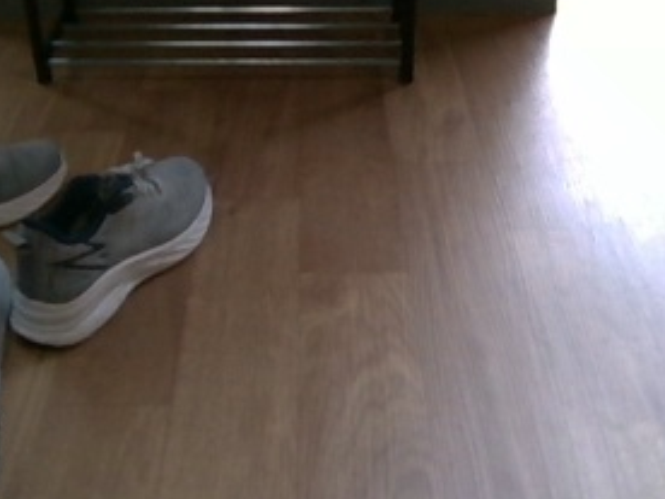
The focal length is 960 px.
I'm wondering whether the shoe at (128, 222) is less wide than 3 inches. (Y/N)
N
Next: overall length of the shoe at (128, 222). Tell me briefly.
Tip to tip, the shoe at (128, 222) measures about 8.8 inches.
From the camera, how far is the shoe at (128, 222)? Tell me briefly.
In camera coordinates, the shoe at (128, 222) has a depth of 34.0 inches.
